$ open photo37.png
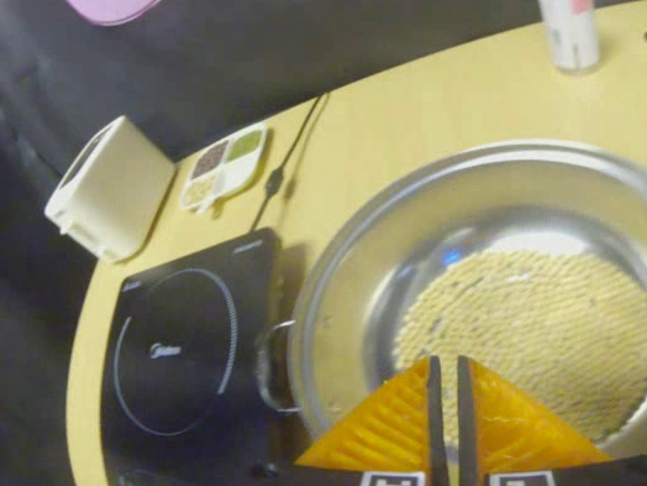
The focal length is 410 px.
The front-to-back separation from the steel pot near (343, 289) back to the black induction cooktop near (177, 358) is 60 mm.
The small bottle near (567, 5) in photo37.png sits 284 mm from the camera.
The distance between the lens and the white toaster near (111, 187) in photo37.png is 568 mm.
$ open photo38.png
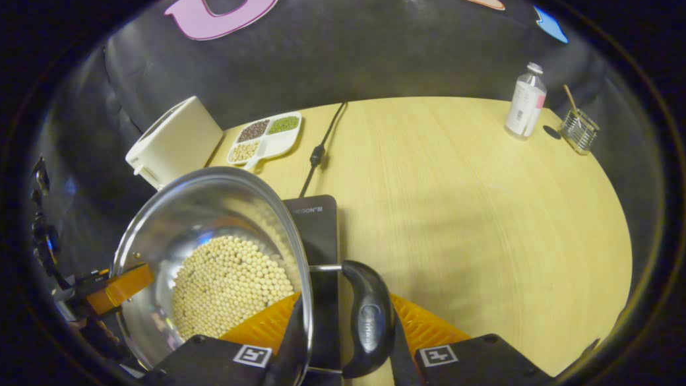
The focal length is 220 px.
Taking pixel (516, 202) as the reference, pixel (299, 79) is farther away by 163 mm.
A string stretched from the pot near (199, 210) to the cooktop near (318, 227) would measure 139 mm.
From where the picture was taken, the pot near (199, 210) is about 199 mm away.
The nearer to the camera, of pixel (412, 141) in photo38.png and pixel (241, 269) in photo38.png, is pixel (241, 269) in photo38.png.
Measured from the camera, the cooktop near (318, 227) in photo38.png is 203 mm away.
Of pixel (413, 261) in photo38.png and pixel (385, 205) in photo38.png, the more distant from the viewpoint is pixel (385, 205) in photo38.png.
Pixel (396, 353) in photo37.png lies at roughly 291 mm from the camera.
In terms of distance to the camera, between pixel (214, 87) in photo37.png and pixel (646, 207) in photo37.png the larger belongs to pixel (214, 87) in photo37.png.
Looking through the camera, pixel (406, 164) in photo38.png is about 314 mm away.
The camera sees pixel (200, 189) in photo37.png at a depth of 583 mm.
